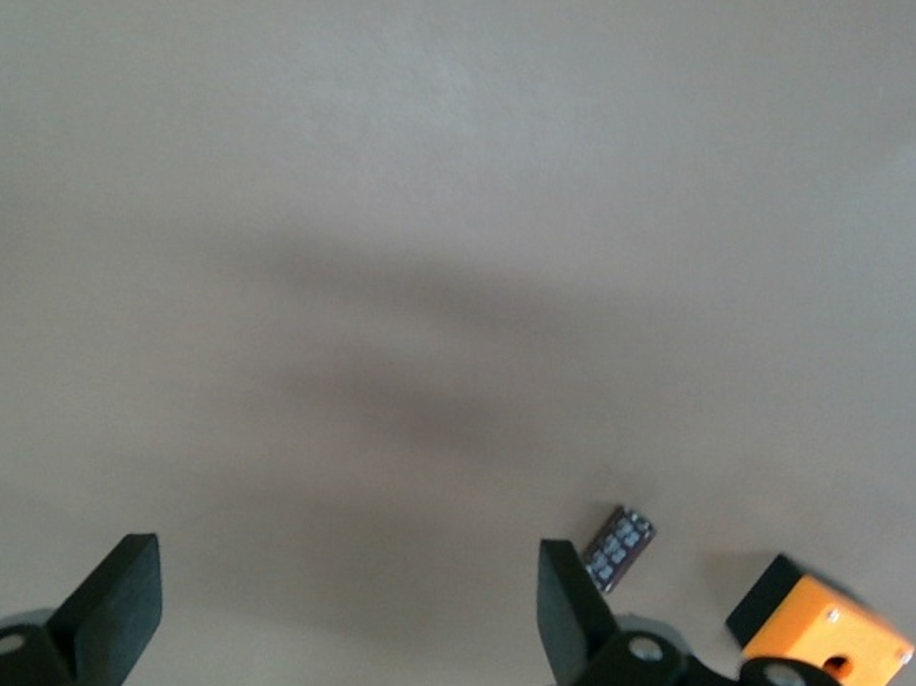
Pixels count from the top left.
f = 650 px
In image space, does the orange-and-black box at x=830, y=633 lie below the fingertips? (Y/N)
Y
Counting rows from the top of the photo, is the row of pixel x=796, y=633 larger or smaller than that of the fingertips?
larger
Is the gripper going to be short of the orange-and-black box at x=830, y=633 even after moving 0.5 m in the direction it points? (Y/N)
N
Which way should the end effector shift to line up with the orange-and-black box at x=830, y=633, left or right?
right
